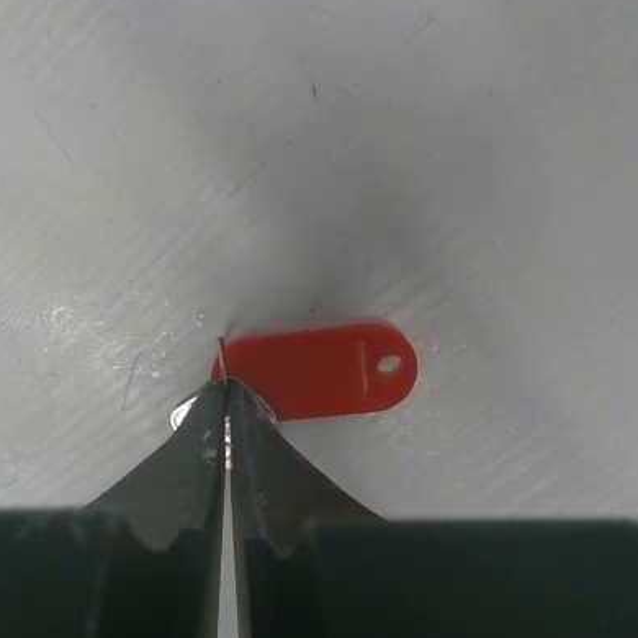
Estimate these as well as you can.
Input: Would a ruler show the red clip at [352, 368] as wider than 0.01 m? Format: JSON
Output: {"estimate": true}
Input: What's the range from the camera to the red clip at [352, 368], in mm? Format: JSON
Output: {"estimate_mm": 148}
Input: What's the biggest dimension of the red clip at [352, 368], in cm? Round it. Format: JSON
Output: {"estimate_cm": 4}
